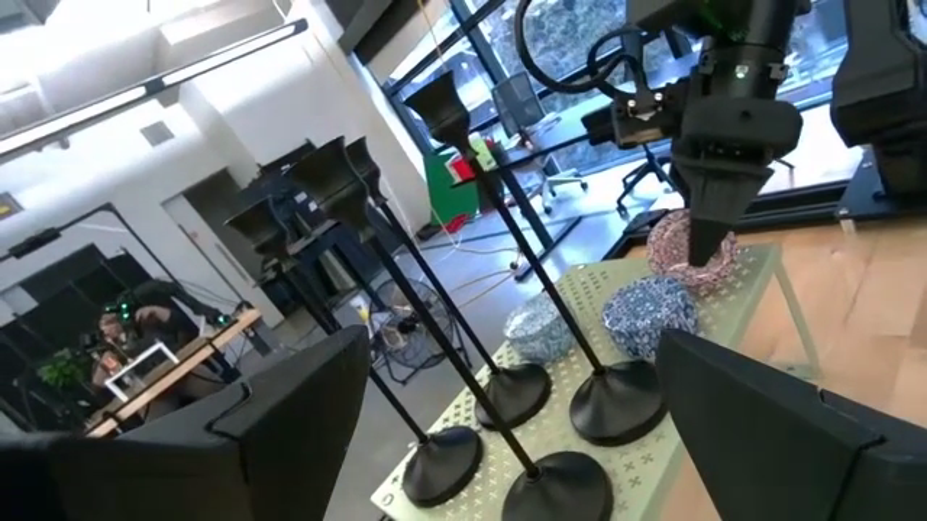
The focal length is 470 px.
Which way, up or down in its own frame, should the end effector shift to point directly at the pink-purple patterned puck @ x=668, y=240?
Down
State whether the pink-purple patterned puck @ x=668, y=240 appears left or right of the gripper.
Right
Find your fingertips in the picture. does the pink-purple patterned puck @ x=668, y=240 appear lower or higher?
Higher
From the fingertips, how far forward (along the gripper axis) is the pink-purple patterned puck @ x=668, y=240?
252 mm
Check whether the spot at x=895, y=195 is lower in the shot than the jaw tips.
No
